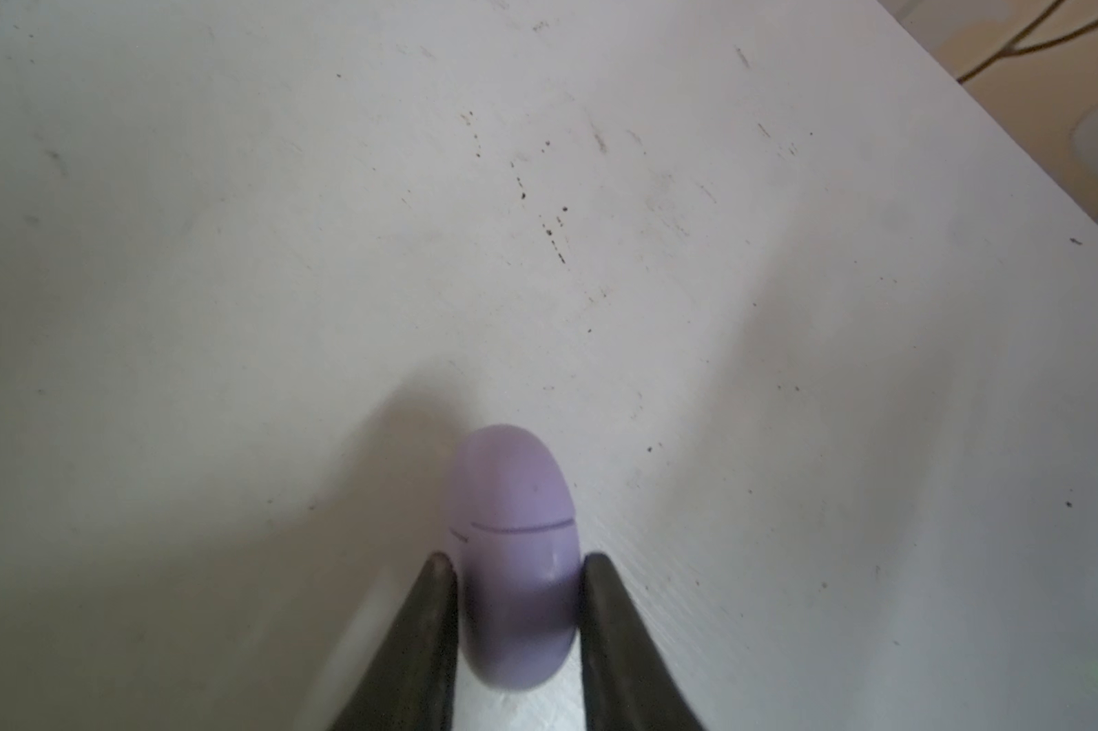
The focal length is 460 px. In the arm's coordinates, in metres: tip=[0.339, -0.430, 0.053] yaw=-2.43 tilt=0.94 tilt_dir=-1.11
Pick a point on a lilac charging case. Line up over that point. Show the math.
Lilac charging case: pixel (520, 549)
Going straight down, the gripper lands at: (518, 584)
Error right in the picture ≈ -0.004 m
Error up in the picture ≈ 0.006 m
Picture right, in the arm's axes = (cos(yaw), sin(yaw)) = (cos(-2.43), sin(-2.43)) = (-0.757, -0.653)
Picture up, in the arm's axes = (-sin(yaw), cos(yaw)) = (0.653, -0.757)
Move = error right * picture right + error up * picture up = -0.004 * (-0.757, -0.653) + 0.006 * (0.653, -0.757) = (0.007, -0.002) m
New position = tip + move = (0.339, -0.430) + (0.007, -0.002) = (0.346, -0.432) m
Length of the move = sqrt(0.007^2 + (-0.002)^2) = 0.007 m
Lined up already (within 0.02 m)? 0.007 < 0.02, so yes
